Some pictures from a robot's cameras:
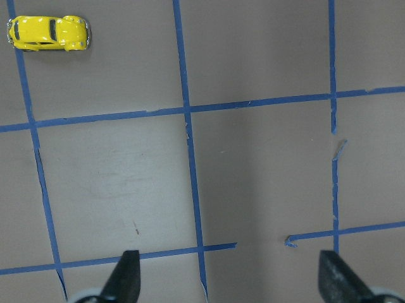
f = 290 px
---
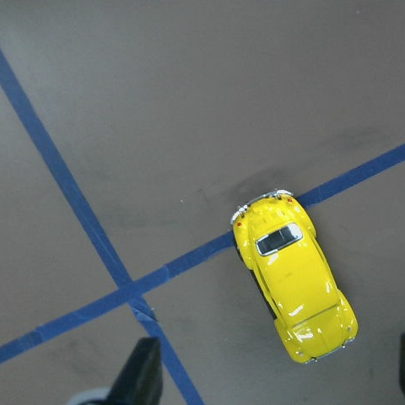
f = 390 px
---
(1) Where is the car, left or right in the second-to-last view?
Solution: left
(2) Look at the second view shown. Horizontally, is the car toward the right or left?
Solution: right
